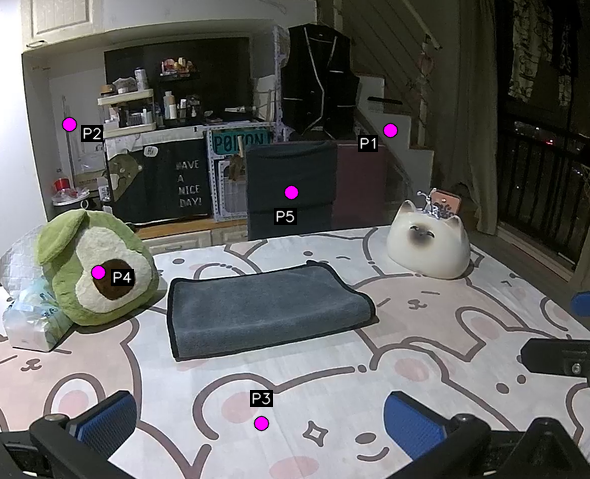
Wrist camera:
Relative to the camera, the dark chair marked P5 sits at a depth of 148.5 cm.
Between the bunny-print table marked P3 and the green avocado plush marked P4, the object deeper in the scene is the green avocado plush.
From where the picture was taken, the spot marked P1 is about 246.4 cm away.
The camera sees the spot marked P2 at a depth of 215.9 cm.
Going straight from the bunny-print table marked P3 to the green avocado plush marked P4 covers 33.8 cm.
